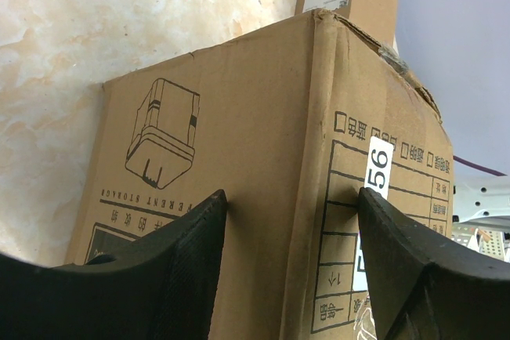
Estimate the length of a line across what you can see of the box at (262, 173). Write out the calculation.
Actual span ≈ 26.1 cm
Edges: (88, 172), (452, 176)
Apparent span = √((452 - 88)² + (176 - 172)²) = 364 px
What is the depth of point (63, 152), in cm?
27.0
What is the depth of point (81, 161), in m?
0.280
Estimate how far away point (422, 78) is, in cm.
77.9
